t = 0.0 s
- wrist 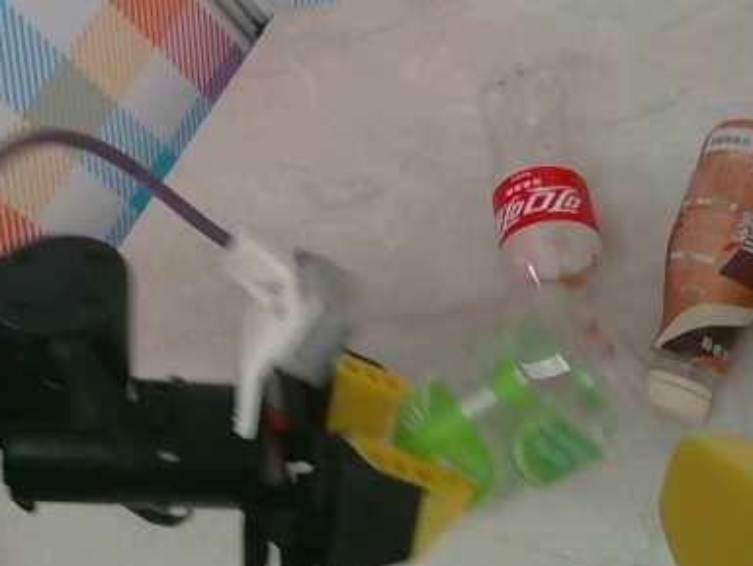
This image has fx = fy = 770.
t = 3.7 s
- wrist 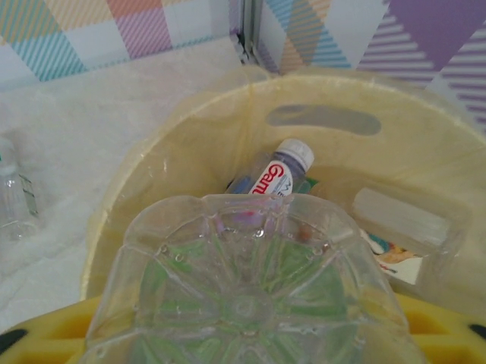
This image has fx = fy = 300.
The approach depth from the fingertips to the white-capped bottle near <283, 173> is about 13.7cm.
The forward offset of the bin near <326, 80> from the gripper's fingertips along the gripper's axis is 13.7cm.
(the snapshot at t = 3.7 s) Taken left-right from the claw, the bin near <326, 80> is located 5.5cm to the right.
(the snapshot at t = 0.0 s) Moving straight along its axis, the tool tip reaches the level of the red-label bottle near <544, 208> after 35.3cm.
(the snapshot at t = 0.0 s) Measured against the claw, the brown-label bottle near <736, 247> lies right.
